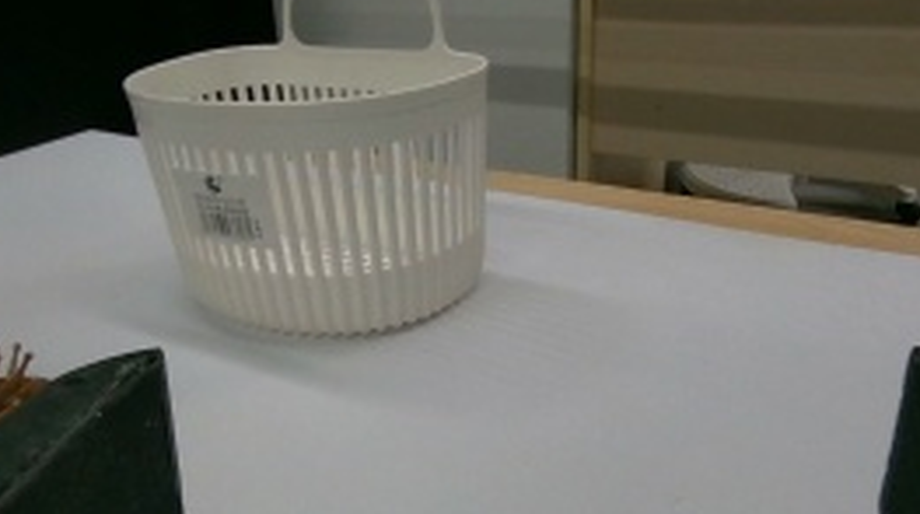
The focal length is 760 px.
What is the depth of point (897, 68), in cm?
120.1
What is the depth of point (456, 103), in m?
0.29
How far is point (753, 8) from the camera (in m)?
1.26
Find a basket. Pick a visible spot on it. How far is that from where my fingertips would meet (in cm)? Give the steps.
Where the fingertips would meet: at (523, 372), depth ≈ 11.2 cm
Basket: at (313, 145), depth ≈ 27.6 cm
Ahead = object depth - fingertip depth = 27.6 - 11.2 = 16.4 cm
Right of the fingertips ≈ -6.3 cm
Down from the fingertips ≈ -7.3 cm
Distance = sqrt(ahead^2 + right^2 + down^2) = sqrt(16.4^2 + (-6.3)^2 + (-7.3)^2) = 19.0 cm
